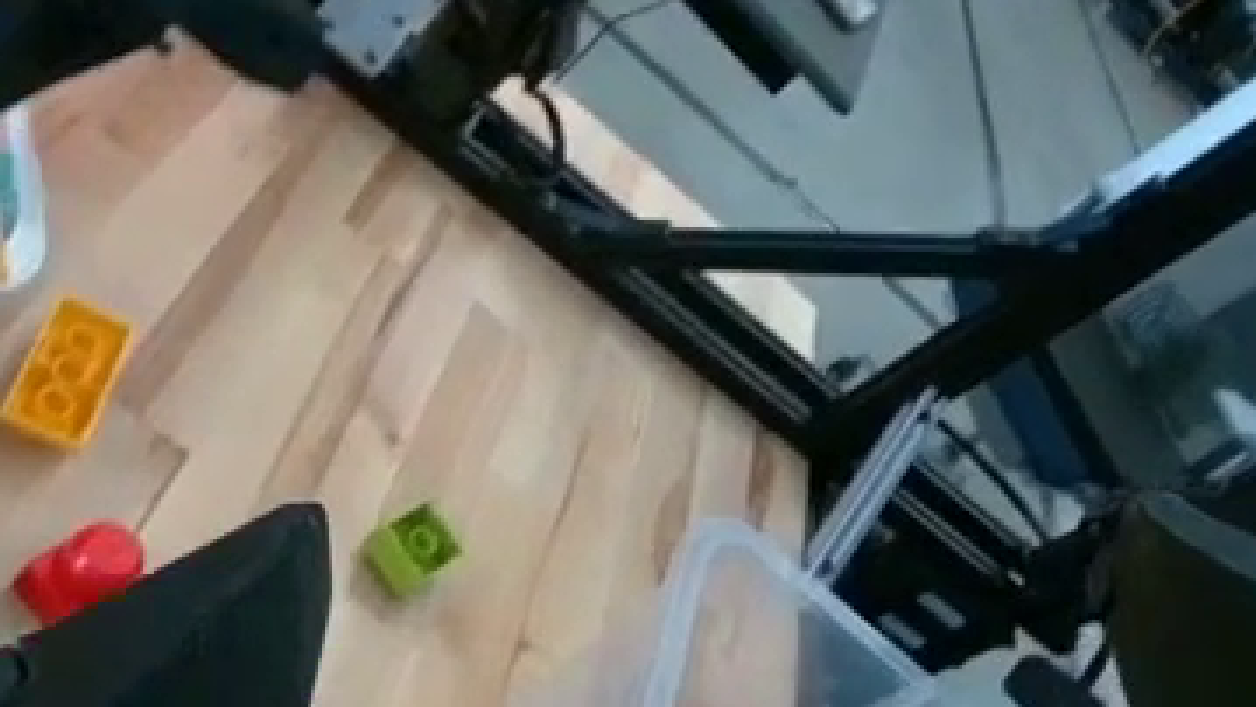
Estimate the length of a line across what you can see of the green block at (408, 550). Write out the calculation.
Physical size ≈ 3.9 cm
Endpoints: (378, 578), (443, 519)
Size in pixels = √((443 - 378)² + (578 - 519)²) = 88 px
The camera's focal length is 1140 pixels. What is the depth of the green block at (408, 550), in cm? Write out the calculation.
Depth = focal length × physical size / size in pixels = 1140 × 3.9 / 88 = 50.5 cm
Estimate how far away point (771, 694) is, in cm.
49.9
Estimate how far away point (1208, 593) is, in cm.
8.8
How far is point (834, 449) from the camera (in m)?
0.790
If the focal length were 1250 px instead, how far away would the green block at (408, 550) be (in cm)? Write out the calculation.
Depth = focal length × physical size / size in pixels = 1250 × 3.9 / 88 = 55.4 cm
